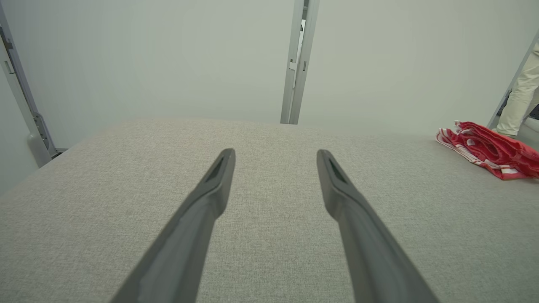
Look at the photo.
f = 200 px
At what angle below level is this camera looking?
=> 35 degrees
